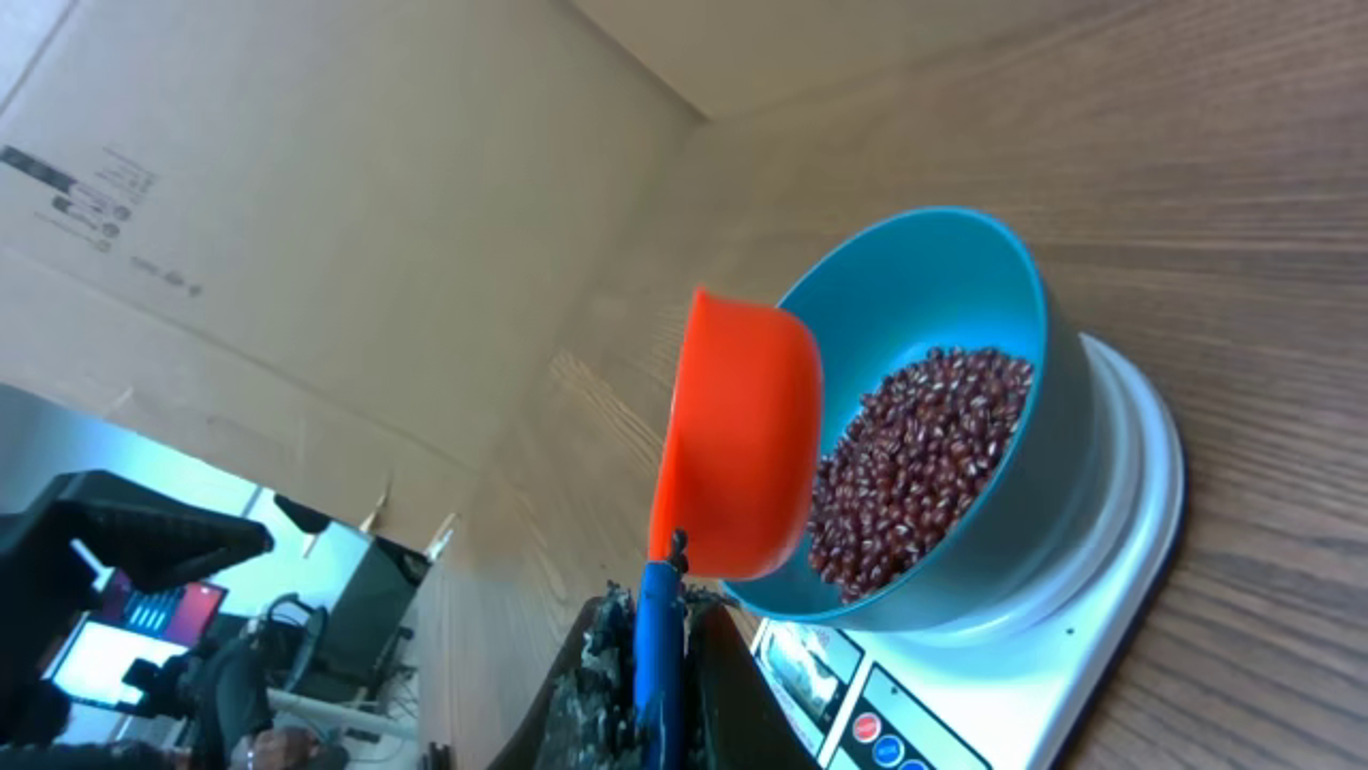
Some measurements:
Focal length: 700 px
Quick one: the bowl at (928, 285) or the scale at (956, 696), which is farther out from the camera? bowl
What size is the orange-red scoop at (734, 488) along its longest edge in cm? A rough figure will do. 6
